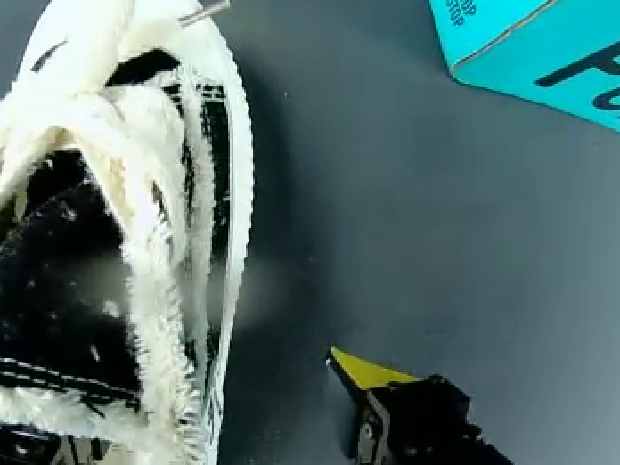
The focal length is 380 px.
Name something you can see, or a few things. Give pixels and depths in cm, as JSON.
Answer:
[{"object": "shoe", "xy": [86, 266], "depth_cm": 6.8}]

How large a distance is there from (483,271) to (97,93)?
20.1 centimetres

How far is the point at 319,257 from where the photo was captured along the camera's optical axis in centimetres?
17.3

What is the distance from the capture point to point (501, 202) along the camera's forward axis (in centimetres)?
20.2

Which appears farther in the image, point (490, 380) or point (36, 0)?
point (490, 380)

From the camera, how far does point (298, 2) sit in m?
0.173

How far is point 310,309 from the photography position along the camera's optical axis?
0.565 feet

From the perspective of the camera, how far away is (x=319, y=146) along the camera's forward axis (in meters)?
0.174

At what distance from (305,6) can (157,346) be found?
18.0 centimetres

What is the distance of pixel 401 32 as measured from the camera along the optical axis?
0.617 ft

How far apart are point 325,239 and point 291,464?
0.385ft

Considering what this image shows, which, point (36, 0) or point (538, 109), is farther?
point (538, 109)

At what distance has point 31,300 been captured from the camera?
0.187ft

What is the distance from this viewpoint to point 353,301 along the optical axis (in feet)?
0.583

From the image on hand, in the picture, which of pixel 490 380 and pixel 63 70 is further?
pixel 490 380

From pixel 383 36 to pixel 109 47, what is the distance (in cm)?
15.4

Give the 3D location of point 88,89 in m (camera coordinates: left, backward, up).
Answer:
(0.053, -0.076, 0.036)

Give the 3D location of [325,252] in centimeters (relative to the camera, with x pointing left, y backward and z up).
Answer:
(-0.7, -17.4, -0.9)
